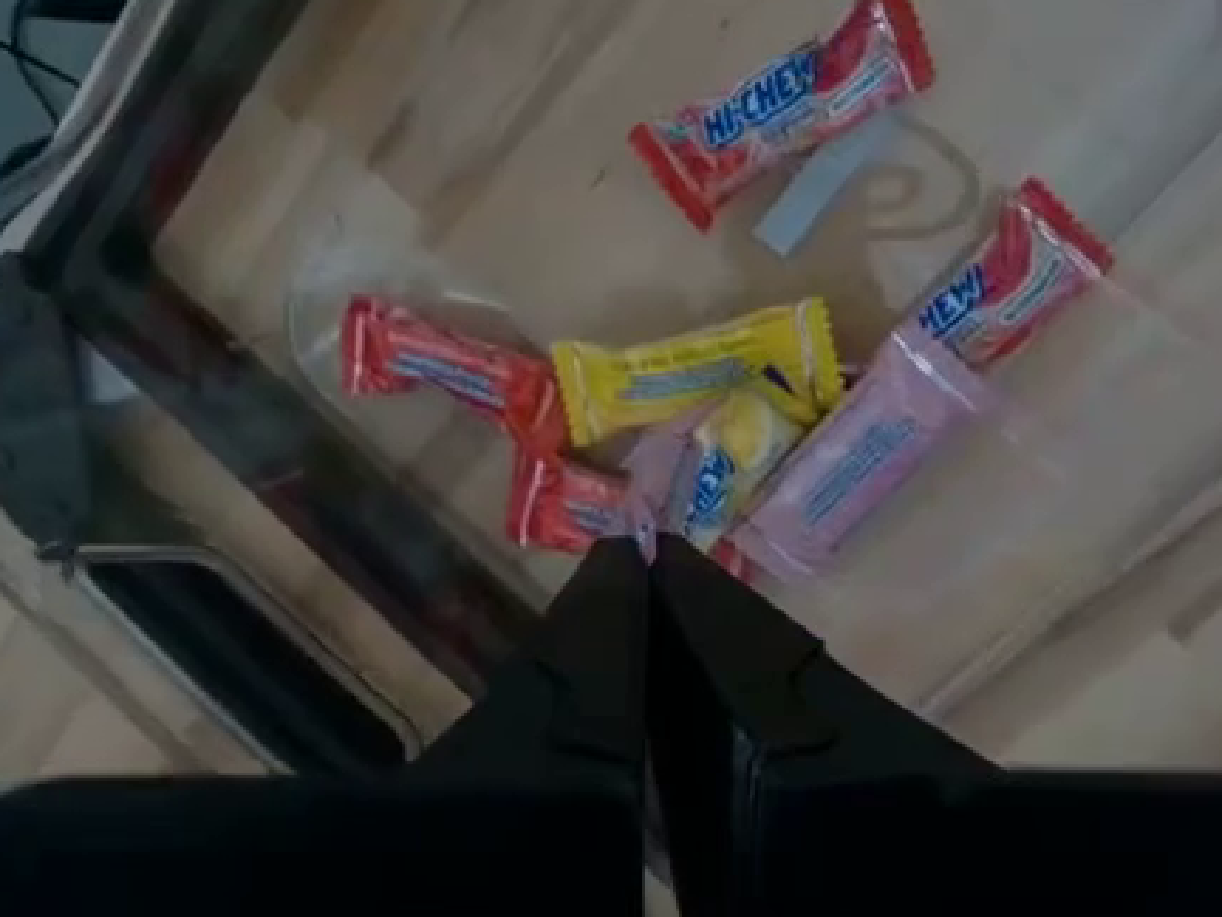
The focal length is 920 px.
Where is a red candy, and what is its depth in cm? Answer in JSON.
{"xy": [847, 75], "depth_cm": 19.2}
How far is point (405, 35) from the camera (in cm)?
22.2
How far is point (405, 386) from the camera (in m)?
0.226
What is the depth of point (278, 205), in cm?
23.8
